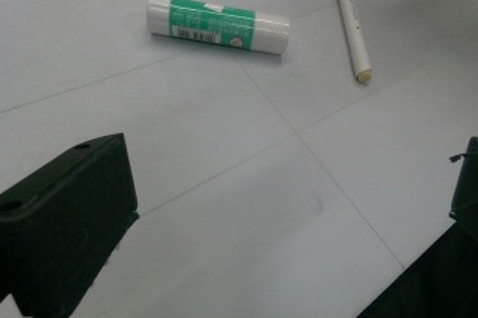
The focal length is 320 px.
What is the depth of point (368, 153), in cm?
21.8
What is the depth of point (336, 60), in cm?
25.3
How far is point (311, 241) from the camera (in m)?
0.18
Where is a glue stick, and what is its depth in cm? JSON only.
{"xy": [179, 18], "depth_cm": 21.2}
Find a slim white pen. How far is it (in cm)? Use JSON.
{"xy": [360, 60], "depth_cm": 25.2}
